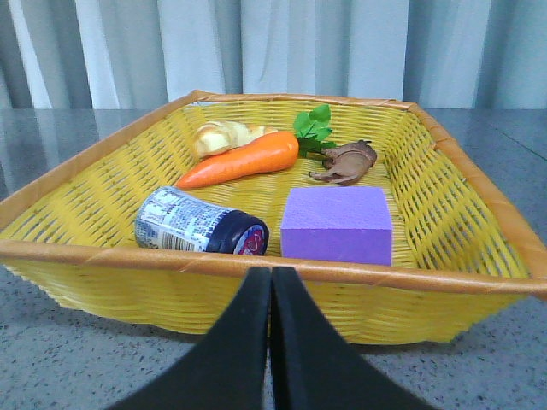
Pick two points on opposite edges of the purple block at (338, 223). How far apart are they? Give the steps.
Real size ≈ 6.0 cm
Edge pixels: (282, 221), (392, 226)
Size in the image = sqrt((392 - 282)^2 + (226 - 221)^2) = 110 px
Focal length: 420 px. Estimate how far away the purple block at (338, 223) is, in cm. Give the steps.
Depth = focal length * real size / size in the image = 420 * 6.0 / 110 = 22.9 cm
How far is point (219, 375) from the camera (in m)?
0.066
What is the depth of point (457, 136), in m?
0.595
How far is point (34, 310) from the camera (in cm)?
27.4
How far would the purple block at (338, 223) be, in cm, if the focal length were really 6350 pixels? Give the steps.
Depth = focal length * real size / size in the image = 6350 * 6.0 / 110 = 346.4 cm
